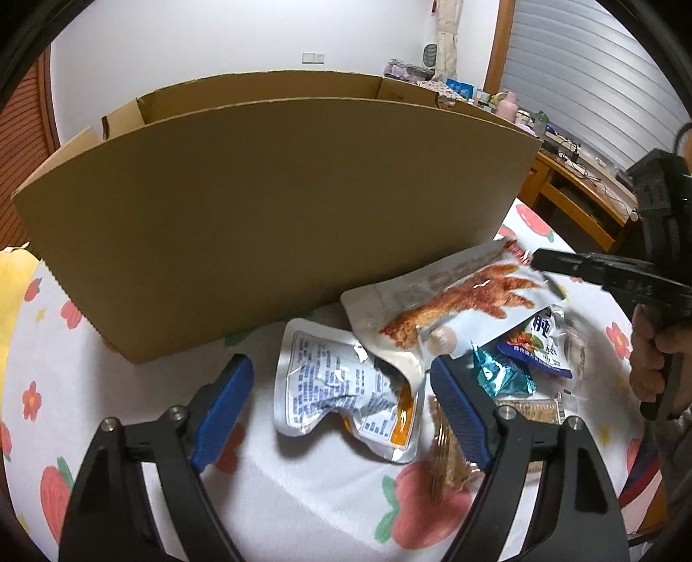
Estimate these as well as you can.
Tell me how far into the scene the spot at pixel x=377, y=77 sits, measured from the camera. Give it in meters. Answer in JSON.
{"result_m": 0.259}
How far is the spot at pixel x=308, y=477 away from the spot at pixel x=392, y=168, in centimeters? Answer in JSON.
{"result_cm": 14.4}
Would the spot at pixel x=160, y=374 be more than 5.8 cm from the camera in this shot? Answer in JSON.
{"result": true}
